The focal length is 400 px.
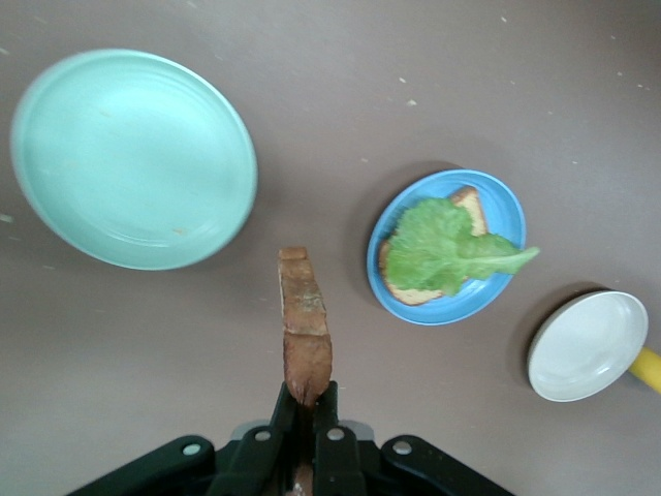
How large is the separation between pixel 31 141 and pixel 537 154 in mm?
521

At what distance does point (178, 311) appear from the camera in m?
0.45

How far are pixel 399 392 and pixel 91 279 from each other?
0.42 meters

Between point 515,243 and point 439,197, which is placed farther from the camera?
point 515,243

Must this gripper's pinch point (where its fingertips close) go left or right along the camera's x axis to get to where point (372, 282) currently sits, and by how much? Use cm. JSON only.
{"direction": "right", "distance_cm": 5.5}

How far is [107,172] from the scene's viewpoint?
1.228 feet

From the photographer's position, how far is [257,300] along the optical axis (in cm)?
47.1

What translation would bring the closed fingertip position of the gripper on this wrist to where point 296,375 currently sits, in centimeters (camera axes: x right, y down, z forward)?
(-0.3, -1.9, -2.4)

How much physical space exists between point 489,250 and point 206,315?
1.082ft

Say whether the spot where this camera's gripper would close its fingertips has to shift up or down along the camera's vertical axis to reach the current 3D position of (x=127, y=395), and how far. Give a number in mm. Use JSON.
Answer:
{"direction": "down", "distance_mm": 111}

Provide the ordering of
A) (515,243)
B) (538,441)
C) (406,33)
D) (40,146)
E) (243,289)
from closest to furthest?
(40,146) → (406,33) → (243,289) → (515,243) → (538,441)

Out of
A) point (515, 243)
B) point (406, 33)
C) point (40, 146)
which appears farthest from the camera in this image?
point (515, 243)

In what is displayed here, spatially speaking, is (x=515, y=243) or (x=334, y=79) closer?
(x=334, y=79)

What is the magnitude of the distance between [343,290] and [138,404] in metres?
0.29

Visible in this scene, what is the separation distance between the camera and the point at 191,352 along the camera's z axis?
48.0 centimetres

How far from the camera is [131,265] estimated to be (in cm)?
40.2

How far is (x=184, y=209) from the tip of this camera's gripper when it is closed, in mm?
297

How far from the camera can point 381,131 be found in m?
0.42

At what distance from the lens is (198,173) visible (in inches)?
15.45

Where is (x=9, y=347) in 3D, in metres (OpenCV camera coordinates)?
(-0.349, 0.102, 0.427)

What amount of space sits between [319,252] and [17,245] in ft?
1.00

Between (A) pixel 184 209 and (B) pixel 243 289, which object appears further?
(B) pixel 243 289

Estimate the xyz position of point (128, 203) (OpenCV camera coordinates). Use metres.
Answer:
(-0.201, -0.049, 0.389)

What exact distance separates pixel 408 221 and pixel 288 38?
0.704 ft

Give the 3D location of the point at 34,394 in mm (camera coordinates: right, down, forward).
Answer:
(-344, 162, 455)

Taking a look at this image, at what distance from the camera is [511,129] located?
17.90 inches

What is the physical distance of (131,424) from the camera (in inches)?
19.77
